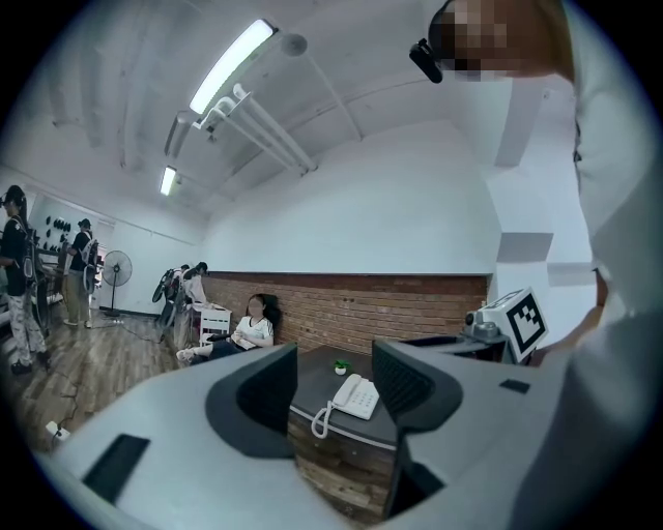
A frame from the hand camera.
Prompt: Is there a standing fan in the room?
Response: Yes, there is a standing fan on the left side of the room.

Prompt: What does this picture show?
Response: A fisheye view from a gripper shows a corded desk set on a dark table, in a white-walled room with a wooden floor and several people in the background.

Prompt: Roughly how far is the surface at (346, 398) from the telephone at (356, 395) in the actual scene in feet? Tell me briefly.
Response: About 0.2 ft.

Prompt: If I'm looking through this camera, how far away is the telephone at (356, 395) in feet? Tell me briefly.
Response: 1.8 ft, roughly.

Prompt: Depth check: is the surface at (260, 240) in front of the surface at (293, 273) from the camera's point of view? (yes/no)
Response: No.

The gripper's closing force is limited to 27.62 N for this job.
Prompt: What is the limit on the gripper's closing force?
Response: The closing force is limited to 27.62 N.

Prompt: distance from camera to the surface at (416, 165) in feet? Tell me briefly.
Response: Approximately 3.7 ft.

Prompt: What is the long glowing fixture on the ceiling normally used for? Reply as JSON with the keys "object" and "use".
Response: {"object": "ceiling light", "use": "lighting up the room"}

